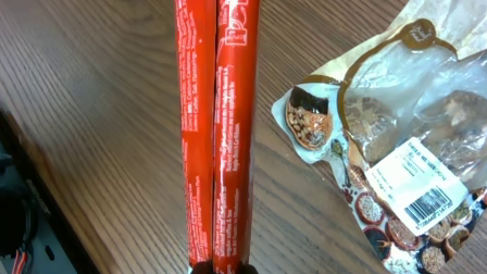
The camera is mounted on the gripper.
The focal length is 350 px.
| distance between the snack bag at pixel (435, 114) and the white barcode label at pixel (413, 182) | 1.8 inches. |
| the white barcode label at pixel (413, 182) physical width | 1.8 inches. |
